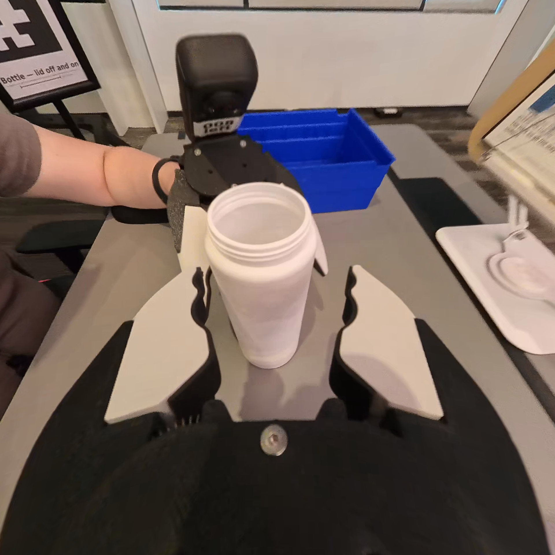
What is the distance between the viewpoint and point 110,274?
35.8cm

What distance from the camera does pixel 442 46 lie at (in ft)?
7.344

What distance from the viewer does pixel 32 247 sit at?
0.531 m

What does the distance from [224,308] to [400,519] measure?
299 mm

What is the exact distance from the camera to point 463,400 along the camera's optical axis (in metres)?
0.062

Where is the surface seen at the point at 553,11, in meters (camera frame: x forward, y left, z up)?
(1.886, -2.239, 2.152)

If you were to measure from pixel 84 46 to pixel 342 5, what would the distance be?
216.7 cm

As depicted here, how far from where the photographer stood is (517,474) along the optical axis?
0.160ft

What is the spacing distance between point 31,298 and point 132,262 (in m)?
0.183

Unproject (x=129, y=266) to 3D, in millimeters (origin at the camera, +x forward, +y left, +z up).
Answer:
(367, 233, 17)

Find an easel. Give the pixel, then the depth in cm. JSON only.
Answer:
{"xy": [39, 53], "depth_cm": 59.5}

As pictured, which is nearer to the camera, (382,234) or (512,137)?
(512,137)

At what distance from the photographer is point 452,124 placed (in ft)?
8.128

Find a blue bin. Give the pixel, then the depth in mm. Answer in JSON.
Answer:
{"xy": [330, 168], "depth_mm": 359}

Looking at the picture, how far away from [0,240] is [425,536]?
220.8cm

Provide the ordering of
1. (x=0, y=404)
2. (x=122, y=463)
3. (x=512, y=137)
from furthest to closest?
(x=0, y=404)
(x=512, y=137)
(x=122, y=463)

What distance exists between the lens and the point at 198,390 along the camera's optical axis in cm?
6.9

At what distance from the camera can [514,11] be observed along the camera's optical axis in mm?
2093

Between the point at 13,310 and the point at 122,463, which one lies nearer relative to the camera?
the point at 122,463
